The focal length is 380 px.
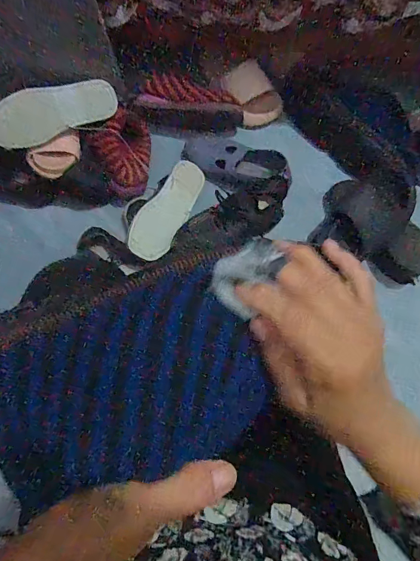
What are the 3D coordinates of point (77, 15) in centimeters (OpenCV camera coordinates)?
(-21.6, -43.2, 61.4)

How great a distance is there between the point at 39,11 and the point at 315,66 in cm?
51.6

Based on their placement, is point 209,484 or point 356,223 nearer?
point 209,484

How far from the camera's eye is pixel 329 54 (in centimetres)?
75.8

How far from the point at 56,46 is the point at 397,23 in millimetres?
629

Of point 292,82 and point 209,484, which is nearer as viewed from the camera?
point 209,484

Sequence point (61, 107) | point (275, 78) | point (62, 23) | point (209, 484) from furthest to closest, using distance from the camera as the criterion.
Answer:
point (275, 78) > point (61, 107) > point (62, 23) > point (209, 484)

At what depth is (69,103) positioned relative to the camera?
0.70m

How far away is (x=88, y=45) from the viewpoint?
0.65 metres

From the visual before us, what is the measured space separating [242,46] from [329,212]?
372 mm

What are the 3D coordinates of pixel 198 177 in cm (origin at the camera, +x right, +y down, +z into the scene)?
(-2.2, -20.6, 75.4)

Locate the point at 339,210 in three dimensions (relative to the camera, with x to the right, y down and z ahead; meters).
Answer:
(0.272, -0.147, 0.798)

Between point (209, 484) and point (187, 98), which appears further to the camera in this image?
point (187, 98)

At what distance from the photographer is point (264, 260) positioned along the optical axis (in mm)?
236

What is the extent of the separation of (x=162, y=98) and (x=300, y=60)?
291 millimetres

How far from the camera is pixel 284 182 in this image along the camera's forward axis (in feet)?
2.34

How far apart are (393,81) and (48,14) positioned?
0.65 meters

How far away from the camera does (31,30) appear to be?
0.60 metres

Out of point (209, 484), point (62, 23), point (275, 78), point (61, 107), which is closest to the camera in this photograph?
point (209, 484)

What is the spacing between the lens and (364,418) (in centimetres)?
25.1

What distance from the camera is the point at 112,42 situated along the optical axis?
2.163 ft

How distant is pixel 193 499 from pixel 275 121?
0.79 meters

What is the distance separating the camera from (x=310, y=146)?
80.2 centimetres
